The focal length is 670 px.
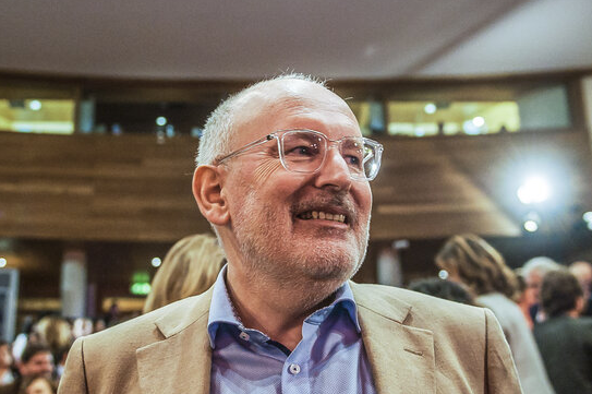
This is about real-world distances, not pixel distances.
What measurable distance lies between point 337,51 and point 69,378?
8093 millimetres

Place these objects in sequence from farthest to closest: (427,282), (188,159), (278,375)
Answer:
(188,159), (427,282), (278,375)

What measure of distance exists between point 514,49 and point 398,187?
2420 mm

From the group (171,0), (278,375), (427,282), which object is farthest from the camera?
(171,0)

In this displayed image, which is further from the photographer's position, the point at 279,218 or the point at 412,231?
the point at 412,231

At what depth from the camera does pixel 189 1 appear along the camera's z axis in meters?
7.48

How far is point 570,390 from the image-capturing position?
2.98m

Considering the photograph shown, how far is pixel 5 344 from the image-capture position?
4.87 meters

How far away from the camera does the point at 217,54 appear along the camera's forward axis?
29.0 ft

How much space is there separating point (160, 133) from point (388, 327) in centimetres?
868

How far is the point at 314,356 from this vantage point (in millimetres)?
1109

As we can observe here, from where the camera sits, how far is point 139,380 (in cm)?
108

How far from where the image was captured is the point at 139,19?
7.85 meters

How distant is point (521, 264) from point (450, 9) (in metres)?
4.36

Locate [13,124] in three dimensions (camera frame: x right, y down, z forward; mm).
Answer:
(-3871, -989, 9252)

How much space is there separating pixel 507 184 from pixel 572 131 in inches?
53.1

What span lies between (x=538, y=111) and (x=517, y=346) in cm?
801

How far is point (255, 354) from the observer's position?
44.2 inches

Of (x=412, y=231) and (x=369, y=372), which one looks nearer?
(x=369, y=372)

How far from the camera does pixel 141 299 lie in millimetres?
9876

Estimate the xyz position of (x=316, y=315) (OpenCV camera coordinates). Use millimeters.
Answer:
(35, 198, 1129)

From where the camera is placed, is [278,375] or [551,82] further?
[551,82]

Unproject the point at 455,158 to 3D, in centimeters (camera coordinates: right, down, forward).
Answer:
(226, -54, 951)
